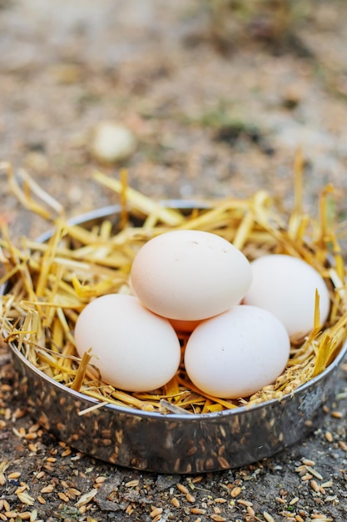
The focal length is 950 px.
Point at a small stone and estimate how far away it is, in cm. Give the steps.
Location: (111, 143)
Edges: (90, 143), (136, 142)
Size in the image = √((136 − 90)² + (143 − 142)²) = 46 px
Physical size ≈ 3.5 cm
Distance = focal length × physical size ÷ size in the image = 950 × 3.5 ÷ 46 = 72.3 cm
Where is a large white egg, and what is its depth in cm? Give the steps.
Location: (190, 274)
Edges: (131, 274), (250, 275)
Size in the image = √((250 − 131)² + (275 − 274)²) = 119 px
Physical size ≈ 6.2 cm
Distance = focal length × physical size ÷ size in the image = 950 × 6.2 ÷ 119 = 49.5 cm
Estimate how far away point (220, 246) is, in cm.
50.0
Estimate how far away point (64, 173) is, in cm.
71.4
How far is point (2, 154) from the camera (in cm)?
72.7
